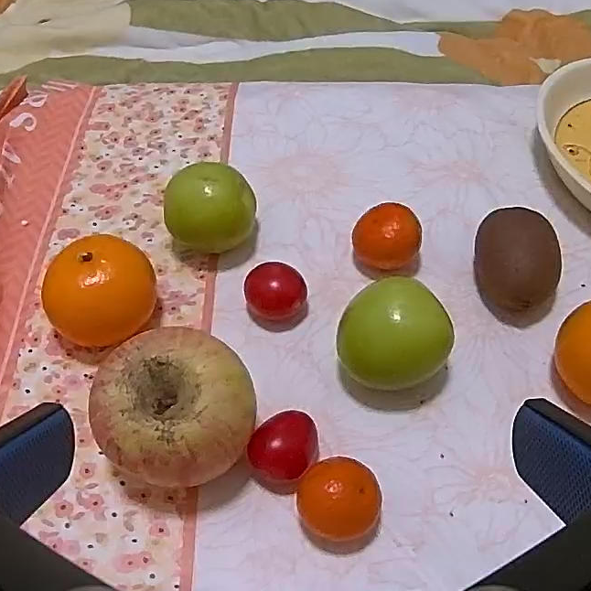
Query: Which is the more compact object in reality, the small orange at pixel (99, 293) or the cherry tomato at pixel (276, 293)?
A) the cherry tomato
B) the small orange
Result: A
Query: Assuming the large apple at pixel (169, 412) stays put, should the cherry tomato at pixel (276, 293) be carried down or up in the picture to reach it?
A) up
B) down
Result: B
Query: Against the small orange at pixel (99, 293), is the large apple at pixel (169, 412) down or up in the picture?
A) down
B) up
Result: A
